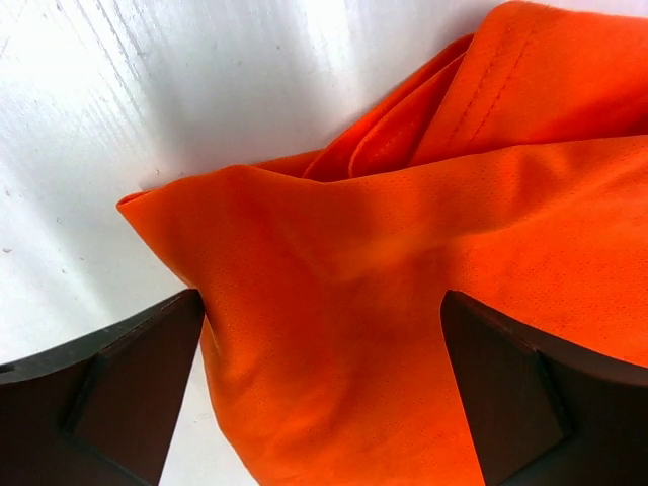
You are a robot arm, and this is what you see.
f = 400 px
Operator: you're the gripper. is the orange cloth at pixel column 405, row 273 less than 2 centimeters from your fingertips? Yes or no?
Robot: no
